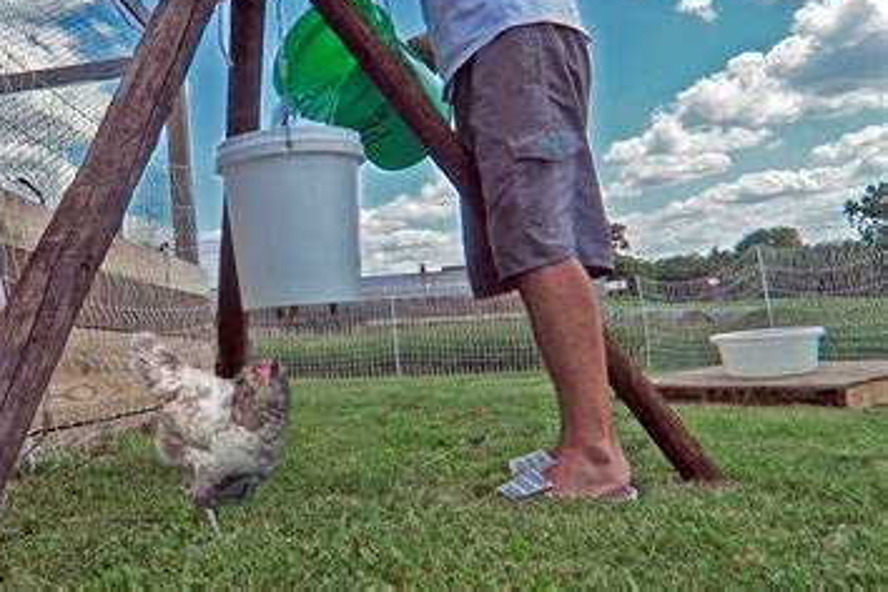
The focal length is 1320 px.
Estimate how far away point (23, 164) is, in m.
3.682
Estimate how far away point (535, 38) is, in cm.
263.9
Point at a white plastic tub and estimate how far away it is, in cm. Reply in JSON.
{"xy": [294, 214], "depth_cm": 282.1}
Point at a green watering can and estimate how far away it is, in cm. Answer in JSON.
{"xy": [352, 86], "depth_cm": 313.0}
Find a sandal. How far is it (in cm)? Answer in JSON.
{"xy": [545, 490], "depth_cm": 253.7}
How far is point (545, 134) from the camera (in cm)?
257.9
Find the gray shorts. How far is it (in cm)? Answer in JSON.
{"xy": [530, 159], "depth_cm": 257.6}
